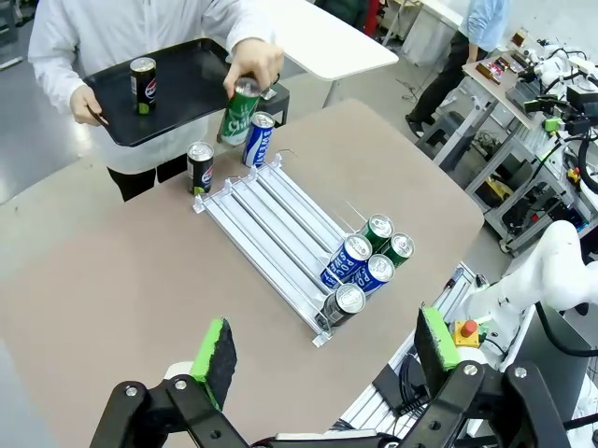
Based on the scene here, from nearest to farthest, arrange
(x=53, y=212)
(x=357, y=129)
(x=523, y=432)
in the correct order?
(x=523, y=432), (x=357, y=129), (x=53, y=212)

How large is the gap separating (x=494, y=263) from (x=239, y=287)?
7.275 ft

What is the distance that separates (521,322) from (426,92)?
2006 millimetres

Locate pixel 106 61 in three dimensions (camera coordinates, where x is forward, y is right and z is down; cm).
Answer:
(58.1, -41.3, -35.9)

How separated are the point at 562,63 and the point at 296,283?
7.197ft

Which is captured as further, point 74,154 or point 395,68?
point 395,68

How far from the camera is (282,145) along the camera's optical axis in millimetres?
854

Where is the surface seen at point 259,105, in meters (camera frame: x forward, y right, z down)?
(1.679, -0.204, -0.637)

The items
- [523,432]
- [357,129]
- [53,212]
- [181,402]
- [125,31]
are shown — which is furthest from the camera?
[53,212]

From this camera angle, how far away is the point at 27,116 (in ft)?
5.501

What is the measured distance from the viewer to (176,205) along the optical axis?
0.677 meters

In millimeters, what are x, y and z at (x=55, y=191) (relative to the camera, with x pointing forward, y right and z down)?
(1477, -1299, -194)

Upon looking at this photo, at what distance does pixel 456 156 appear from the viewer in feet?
7.493

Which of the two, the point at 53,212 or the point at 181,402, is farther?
the point at 53,212

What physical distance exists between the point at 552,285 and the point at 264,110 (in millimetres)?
1526

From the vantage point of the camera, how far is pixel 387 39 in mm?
3232

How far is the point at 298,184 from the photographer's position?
0.801 metres

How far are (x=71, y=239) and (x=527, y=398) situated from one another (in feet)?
2.343

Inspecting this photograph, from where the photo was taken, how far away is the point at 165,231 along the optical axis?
640 millimetres

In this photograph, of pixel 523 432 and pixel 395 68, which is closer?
pixel 523 432

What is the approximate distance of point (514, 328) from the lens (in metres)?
0.830

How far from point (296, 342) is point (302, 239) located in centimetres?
21.9

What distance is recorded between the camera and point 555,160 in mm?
1804
